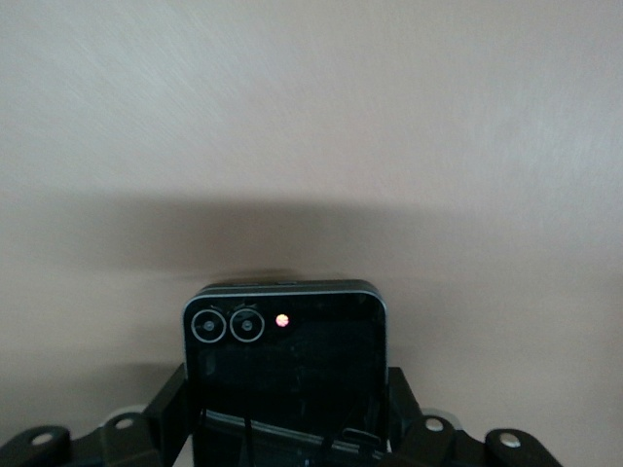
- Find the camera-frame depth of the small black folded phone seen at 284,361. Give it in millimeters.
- roughly 131 mm
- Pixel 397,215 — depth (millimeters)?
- roughly 167 mm
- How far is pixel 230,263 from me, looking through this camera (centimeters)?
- roughly 15.5 cm
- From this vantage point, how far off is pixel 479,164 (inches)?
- roughly 6.7 in
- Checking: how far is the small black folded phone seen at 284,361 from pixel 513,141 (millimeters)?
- roughly 138 mm
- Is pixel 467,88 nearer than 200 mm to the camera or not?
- yes
